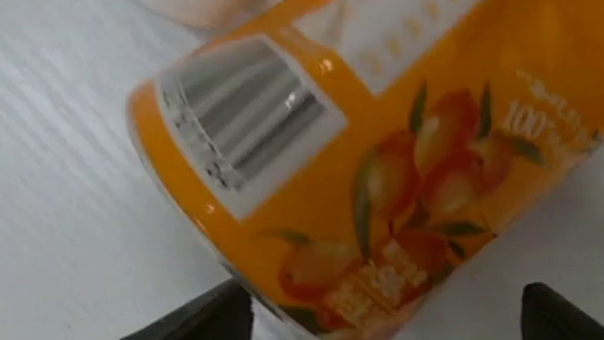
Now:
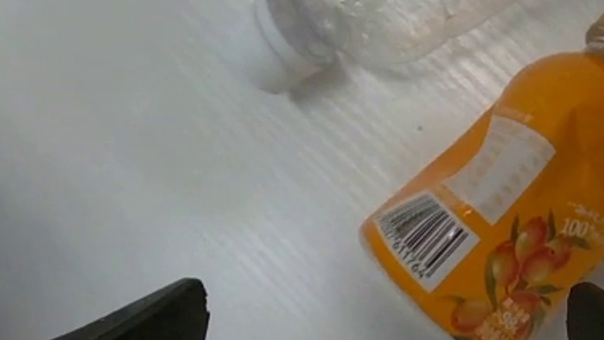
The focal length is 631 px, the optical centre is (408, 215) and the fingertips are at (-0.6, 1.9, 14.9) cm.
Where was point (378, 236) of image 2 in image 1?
[154, 104]
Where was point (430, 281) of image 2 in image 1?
[242, 198]
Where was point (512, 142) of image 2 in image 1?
out of view
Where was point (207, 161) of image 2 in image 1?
out of view
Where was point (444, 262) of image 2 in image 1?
[273, 161]
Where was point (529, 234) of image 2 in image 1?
[443, 123]
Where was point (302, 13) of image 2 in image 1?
out of view
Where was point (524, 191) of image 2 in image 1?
[444, 36]
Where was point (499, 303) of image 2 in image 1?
[374, 250]
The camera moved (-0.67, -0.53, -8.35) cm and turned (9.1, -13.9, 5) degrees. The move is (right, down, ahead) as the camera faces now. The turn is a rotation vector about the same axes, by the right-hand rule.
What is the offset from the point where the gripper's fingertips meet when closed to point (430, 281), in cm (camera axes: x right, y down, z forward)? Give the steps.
Match in image 1: (242, 198)
Lens distortion: small
With the camera's turn undone = (242, 198) rotated by (-9.1, 13.9, -5) degrees = (402, 306)
Disparity in x = 402 - 430 = -28 px
Pixels from centre = 402 - 408 = -6 px
Depth = (focal length * move right - pixels from centre * move ahead) / disparity = (631 * (-0.67) - (-6) * (-8.35)) / (-28) = (-422.77 - 50.1) / (-28) = -472.87 / (-28) = 16.9 cm
Right of the camera = (x - centre x) * depth / focal length = (430 - 408) * 16.9 / 631 = 0.6 cm
Down from the camera = (y - centre y) * depth / focal length = (281 - 215) * 16.9 / 631 = 1.8 cm
Offset = (right, down, depth) - fingertips = (0.6, 1.8, 16.9) - (-0.6, 1.9, 14.9) = (1.2, -0.1, 2.0) cm
Would closing now pinch that exact spot? maybe
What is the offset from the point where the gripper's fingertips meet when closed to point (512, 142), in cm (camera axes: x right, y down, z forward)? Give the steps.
Match in image 1: out of view, so can't triangulate
Depth: about 17.1 cm
Right of the camera = (x - centre x) * depth / focal length = (512 - 408) * 17.1 / 631 = 2.8 cm
Down from the camera = (y - centre y) * depth / focal length = (142 - 215) * 17.1 / 631 = -2.0 cm
Offset = (right, down, depth) - fingertips = (2.8, -2.0, 17.1) - (-0.6, 1.9, 14.9) = (3.4, -3.9, 2.2) cm
Would closing now pinch that exact spot? no
